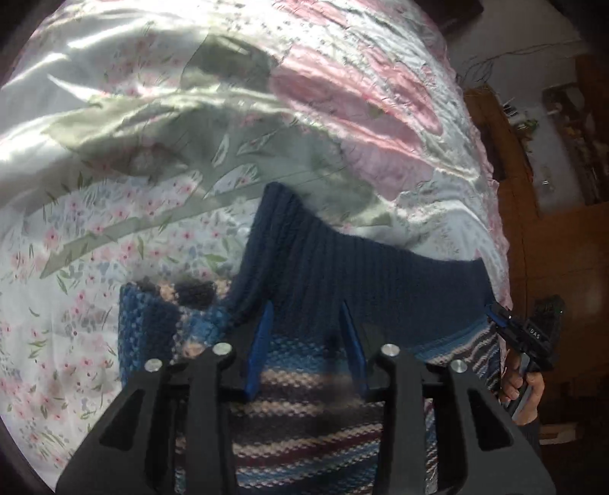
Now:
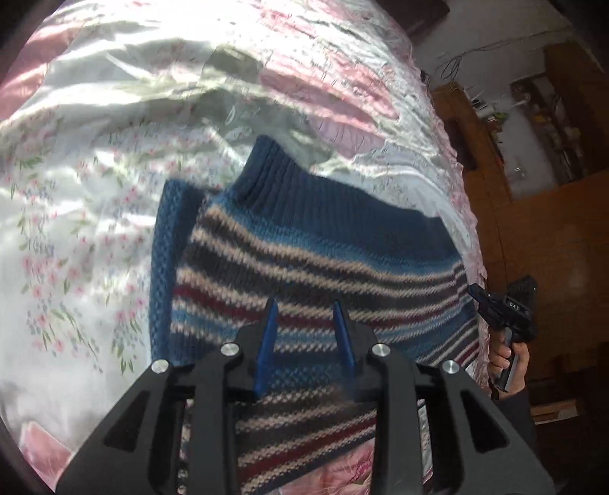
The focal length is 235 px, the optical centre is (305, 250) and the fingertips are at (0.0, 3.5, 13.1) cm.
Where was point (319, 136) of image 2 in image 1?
[357, 171]
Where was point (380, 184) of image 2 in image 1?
[425, 231]
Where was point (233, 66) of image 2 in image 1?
[230, 65]
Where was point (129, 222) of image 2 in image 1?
[88, 343]
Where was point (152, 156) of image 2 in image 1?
[100, 238]
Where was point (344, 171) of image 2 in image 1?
[386, 223]
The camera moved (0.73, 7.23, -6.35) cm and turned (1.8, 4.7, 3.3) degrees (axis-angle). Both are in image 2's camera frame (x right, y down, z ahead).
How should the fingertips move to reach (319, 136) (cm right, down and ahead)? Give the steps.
Same point in image 1: (357, 171)
Lens distortion: too large to triangulate
Estimated depth ≈ 25.1 cm
Right of the camera ≈ 1.7 cm
Down from the camera ≈ -13.4 cm
From the fingertips = (right, down, depth) − fingertips = (1.7, -13.4, 25.1) − (0.0, 3.5, 13.1) = (1.7, -16.9, 12.0) cm
Is that point where the fingertips would close? no
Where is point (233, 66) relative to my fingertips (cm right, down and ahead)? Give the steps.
Same point in image 1: (230, 65)
Lens distortion: too large to triangulate
Estimated depth ≈ 18.6 cm
Right of the camera ≈ -7.9 cm
Down from the camera ≈ -20.0 cm
From the fingertips = (right, down, depth) − fingertips = (-7.9, -20.0, 18.6) − (0.0, 3.5, 13.1) = (-7.9, -23.5, 5.5) cm
Is that point where the fingertips would close? no
